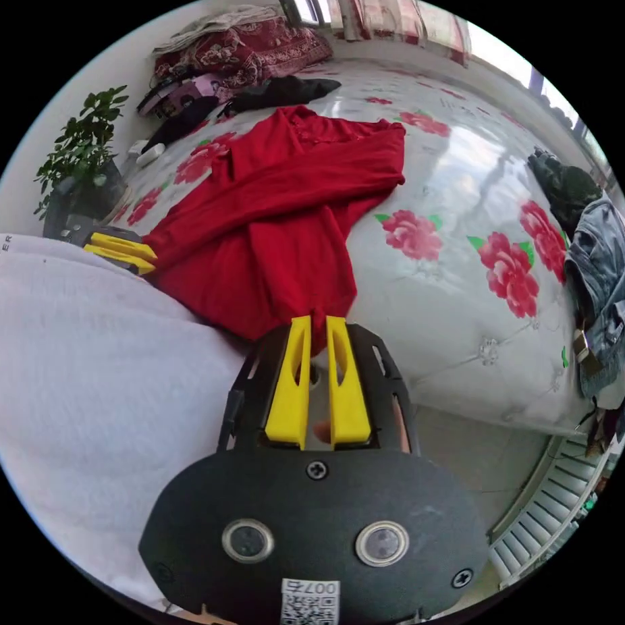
Looking at this photo, is the spot at (273, 392) or the spot at (342, 194) farther from where the picture was taken? The spot at (342, 194) sits farther back.
Which is nearer to the camera, would you say: the spot at (374, 318) or the spot at (242, 181)? The spot at (374, 318) is closest.
Which is farther away in this picture, the spot at (262, 188) or the spot at (442, 245)? The spot at (262, 188) lies farther out.
Let me know whether the spot at (414, 389) is farther from the camera than 30cm. (Y/N) N
